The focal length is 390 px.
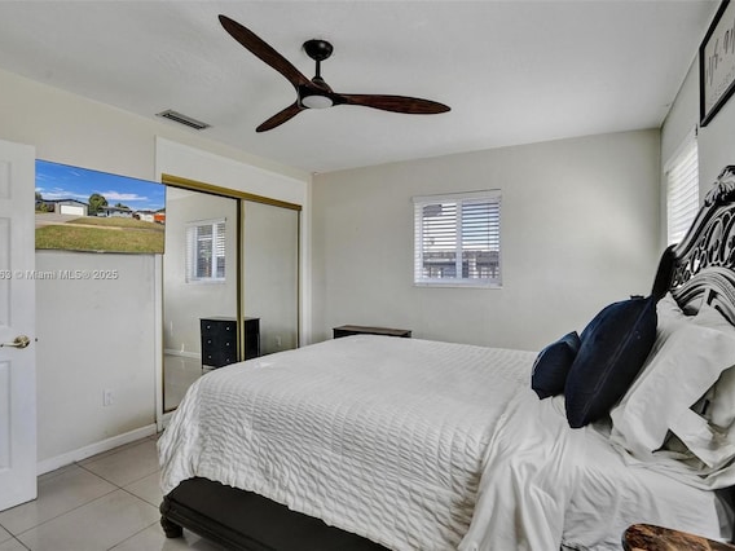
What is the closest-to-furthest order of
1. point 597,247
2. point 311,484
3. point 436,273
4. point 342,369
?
point 311,484 → point 342,369 → point 597,247 → point 436,273

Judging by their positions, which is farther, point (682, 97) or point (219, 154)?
point (219, 154)

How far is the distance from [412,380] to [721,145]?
1.79m

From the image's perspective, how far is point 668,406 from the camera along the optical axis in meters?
1.09

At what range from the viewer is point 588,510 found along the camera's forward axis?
1.04 metres

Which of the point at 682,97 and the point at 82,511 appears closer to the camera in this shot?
the point at 82,511

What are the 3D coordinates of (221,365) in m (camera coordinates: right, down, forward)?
(-1.50, 0.93, 4.05)

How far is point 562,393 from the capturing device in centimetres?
157

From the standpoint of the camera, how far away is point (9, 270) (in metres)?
2.27

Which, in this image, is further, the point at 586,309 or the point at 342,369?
the point at 586,309

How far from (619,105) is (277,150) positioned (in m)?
3.04

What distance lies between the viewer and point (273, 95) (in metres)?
2.79

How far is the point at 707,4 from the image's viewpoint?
1.84 m

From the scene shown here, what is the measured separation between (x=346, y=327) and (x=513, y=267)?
191 centimetres

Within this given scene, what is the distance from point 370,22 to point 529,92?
1.36 m

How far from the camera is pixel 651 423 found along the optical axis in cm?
109

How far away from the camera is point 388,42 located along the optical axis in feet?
7.05

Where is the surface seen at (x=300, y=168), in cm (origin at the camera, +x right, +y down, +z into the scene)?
(-82, -132, 486)

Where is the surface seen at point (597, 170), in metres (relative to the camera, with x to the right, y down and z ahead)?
(2.07, -0.95, 3.56)

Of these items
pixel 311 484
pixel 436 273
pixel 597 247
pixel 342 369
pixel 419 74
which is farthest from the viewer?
pixel 436 273

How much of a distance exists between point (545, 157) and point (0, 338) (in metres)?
4.35

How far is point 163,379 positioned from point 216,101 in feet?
7.64

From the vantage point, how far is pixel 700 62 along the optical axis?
2.07 m
